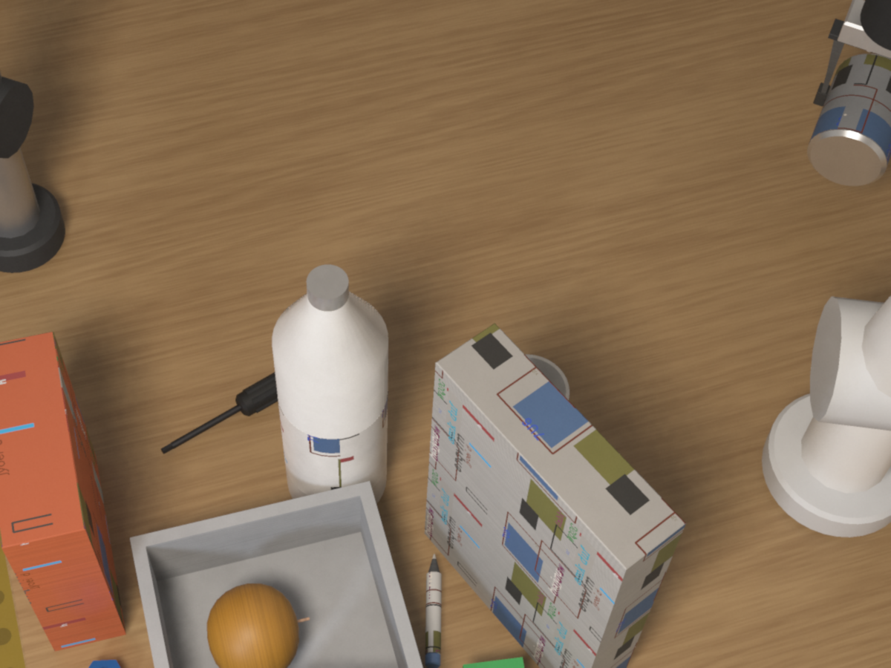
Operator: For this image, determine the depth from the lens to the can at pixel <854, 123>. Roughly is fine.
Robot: 5 ft
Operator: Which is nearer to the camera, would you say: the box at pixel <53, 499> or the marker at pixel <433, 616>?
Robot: The box
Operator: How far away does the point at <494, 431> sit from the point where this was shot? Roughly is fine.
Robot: 3 ft
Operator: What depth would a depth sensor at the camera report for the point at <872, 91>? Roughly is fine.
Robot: 5 ft
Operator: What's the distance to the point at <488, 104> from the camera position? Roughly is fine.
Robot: 5 ft
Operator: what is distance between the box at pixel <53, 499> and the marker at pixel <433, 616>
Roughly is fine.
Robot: 1 ft
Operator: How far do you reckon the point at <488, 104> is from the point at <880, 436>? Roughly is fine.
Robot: 2 ft
